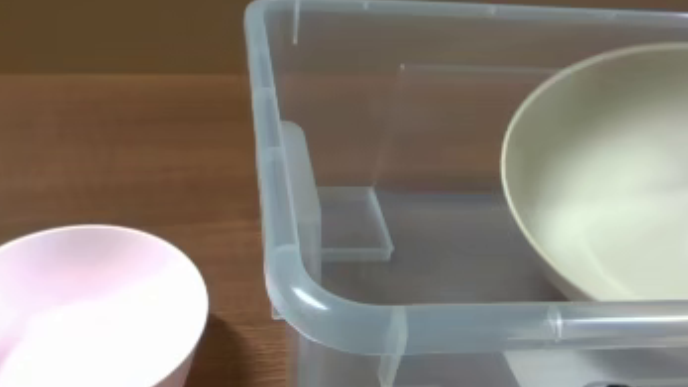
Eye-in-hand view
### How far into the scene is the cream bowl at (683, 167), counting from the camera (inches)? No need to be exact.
Depth: 16 inches.

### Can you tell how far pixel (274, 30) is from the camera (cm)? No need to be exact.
The depth is 37 centimeters.

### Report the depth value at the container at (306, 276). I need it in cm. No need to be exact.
Its depth is about 18 centimeters.

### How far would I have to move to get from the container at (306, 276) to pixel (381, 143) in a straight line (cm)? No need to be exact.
The distance is about 26 centimeters.

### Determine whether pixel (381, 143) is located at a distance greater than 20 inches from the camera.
no

